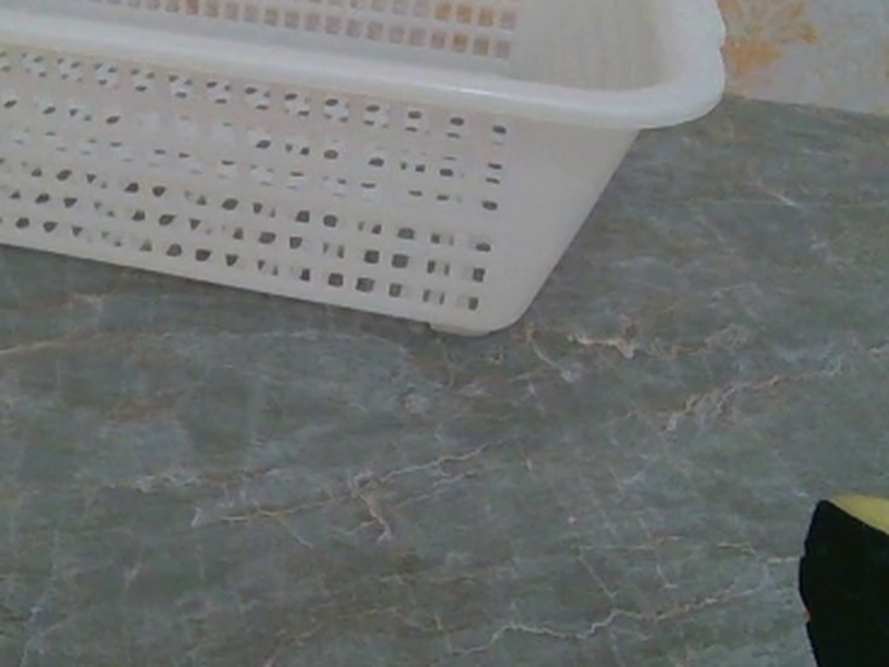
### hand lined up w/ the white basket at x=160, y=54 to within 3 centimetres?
no

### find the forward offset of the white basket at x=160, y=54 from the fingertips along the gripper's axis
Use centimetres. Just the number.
15.5

